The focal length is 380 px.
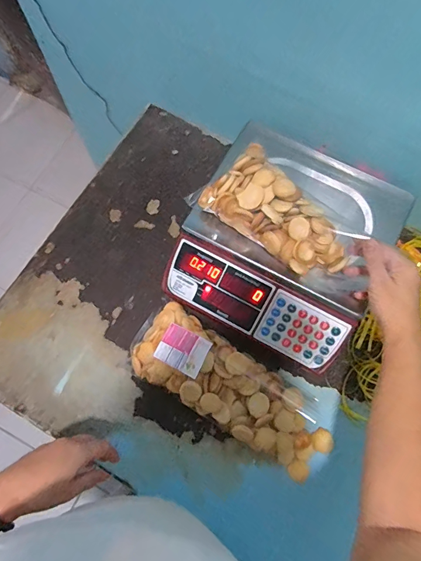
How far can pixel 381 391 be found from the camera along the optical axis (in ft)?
1.352

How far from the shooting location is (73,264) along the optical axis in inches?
26.37

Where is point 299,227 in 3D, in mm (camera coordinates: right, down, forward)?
(118, -71, 504)

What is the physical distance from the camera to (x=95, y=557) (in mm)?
268

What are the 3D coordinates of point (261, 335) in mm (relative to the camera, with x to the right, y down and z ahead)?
(78, 84, 586)

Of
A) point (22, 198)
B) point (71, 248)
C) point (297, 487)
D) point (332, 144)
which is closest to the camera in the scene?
point (297, 487)

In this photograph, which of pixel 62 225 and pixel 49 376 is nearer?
pixel 49 376

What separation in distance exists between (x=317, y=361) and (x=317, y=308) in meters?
0.081

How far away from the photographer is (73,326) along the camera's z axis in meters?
0.637

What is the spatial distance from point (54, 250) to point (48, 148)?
1260 mm

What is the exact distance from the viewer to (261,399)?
55.4cm

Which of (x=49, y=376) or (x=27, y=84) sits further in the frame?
(x=27, y=84)

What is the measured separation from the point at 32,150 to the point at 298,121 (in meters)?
1.268

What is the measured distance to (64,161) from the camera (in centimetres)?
173.9

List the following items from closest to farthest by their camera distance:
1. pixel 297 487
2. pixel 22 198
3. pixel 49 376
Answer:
pixel 297 487 < pixel 49 376 < pixel 22 198

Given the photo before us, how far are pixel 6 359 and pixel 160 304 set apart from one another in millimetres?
262

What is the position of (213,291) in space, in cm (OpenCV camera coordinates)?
(0.4, 1.7, 59.4)

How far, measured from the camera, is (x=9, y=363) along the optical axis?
2.009 feet

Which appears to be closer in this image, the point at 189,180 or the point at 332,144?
the point at 189,180

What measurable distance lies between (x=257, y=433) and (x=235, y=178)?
0.366 metres

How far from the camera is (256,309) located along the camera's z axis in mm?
582

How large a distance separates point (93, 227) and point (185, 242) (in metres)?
0.203

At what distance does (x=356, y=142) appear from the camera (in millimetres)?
922
